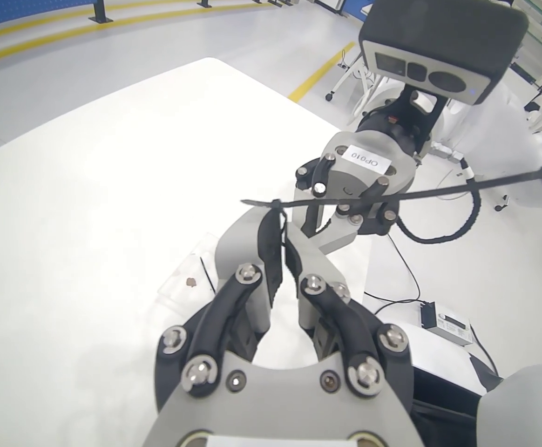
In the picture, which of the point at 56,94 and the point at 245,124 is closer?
the point at 245,124

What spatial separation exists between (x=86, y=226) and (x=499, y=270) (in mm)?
2414

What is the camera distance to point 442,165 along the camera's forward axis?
2.20m

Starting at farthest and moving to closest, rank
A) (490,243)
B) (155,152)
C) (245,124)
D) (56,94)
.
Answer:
(490,243) > (56,94) > (245,124) > (155,152)

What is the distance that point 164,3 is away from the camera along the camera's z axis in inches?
89.24

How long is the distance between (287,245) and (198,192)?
30.0 cm

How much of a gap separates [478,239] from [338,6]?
17.136ft

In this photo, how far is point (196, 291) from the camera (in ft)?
0.95

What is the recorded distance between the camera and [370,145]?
173mm

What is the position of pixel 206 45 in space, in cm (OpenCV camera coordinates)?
(-63.6, -172.1, 212.5)

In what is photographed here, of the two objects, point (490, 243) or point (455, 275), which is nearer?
point (455, 275)

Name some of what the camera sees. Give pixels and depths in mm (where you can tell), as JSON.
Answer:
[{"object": "bench", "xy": [98, 189], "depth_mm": 325}, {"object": "zip tie", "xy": [400, 194]}]

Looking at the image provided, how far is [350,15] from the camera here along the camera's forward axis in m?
4.26

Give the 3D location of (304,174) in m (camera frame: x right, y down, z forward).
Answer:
(0.027, -0.039, 0.177)

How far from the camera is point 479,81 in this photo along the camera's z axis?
0.275ft

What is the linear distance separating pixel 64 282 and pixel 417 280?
1568 mm

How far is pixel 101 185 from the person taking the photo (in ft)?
1.08

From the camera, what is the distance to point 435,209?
1.75 m
